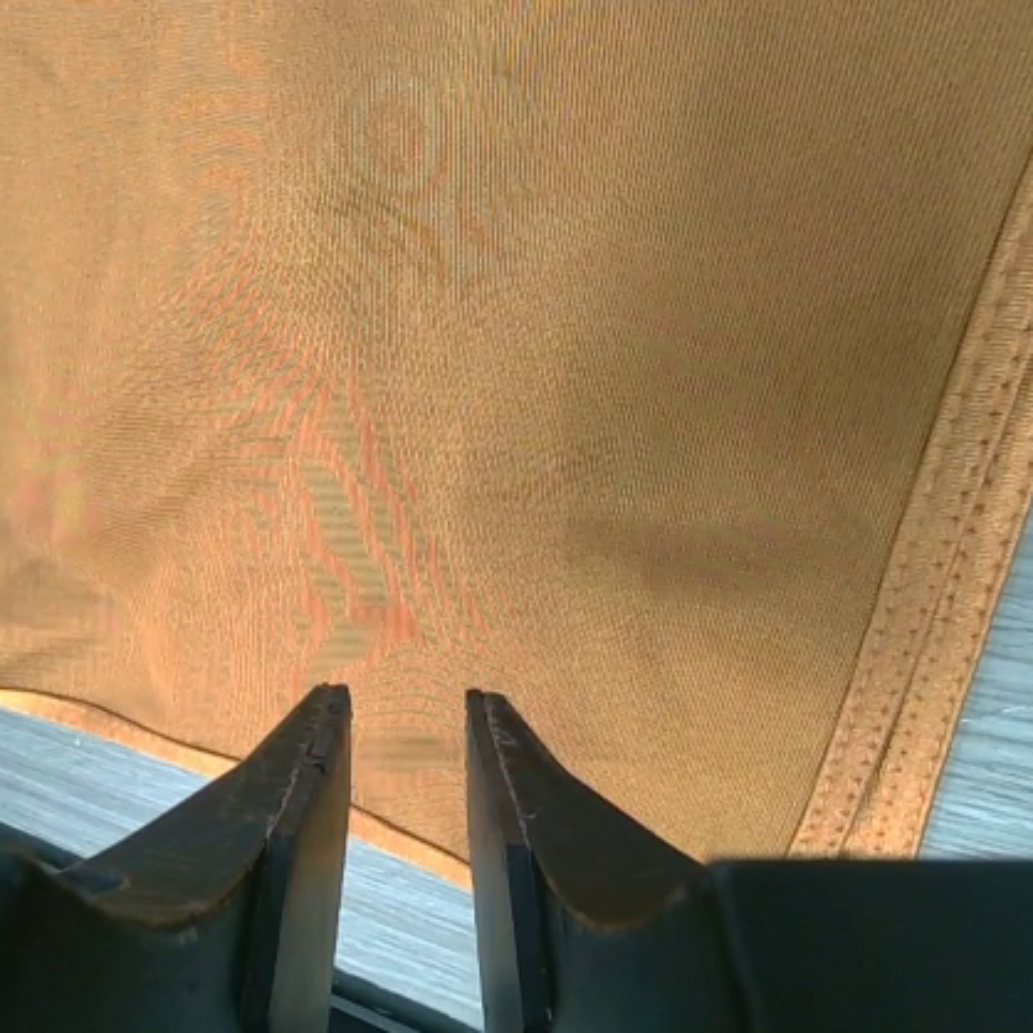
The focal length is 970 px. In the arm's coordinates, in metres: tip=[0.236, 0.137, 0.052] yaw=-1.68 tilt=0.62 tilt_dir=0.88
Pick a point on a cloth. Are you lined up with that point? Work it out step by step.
Cloth: at (418, 324)
Spot straight below the gripper: (520, 591)
Offset right in the image ≈ -0.020 m
Offset up in the image ≈ 0.047 m
Image right, in the arm's axes = (cos(yaw), sin(yaw)) = (cos(-1.68), sin(-1.68)) = (-0.109, -0.994)
Image up, in the arm's axes = (-sin(yaw), cos(yaw)) = (0.994, -0.109)
Move = offset right × image right + offset up × image up = -0.020 × (-0.109, -0.994) + 0.047 × (0.994, -0.109) = (0.049, 0.015) m
New position = tip + move = (0.236, 0.137) + (0.049, 0.015) = (0.285, 0.152) m
Distance to move = √(0.049² + 0.015²) = 0.051 m
Lined up (within 0.02 m)? 0.051 ≥ 0.02, so no
